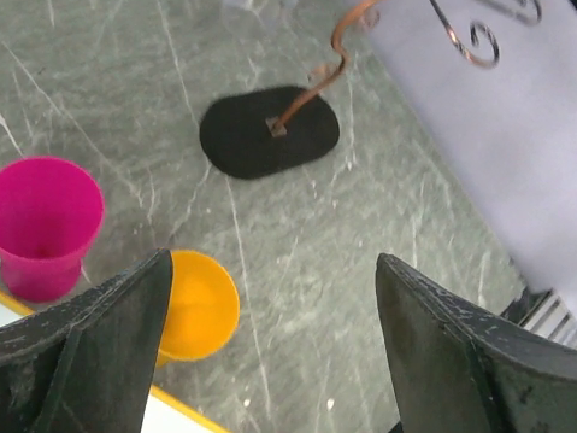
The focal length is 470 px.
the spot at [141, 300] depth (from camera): 4.6 in
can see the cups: true
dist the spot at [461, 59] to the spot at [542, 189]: 9.7 in
